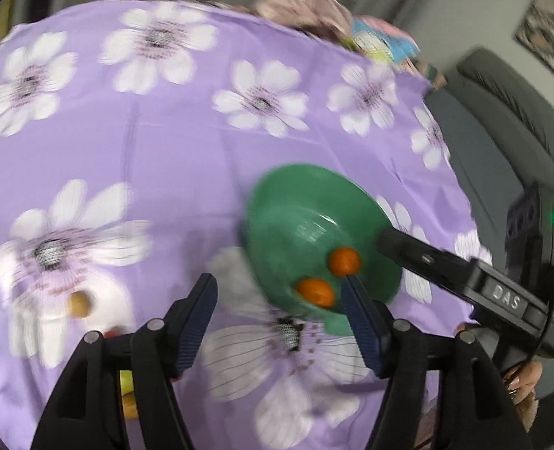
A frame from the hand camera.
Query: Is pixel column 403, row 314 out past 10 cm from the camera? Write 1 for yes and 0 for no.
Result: 1
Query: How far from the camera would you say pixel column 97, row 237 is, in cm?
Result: 19.7 cm
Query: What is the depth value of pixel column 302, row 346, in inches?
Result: 9.3 in
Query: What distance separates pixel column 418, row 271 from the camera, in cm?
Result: 12.0 cm
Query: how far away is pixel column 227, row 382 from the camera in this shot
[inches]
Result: 7.4 in
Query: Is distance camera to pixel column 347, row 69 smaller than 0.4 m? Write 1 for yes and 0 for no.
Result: 0
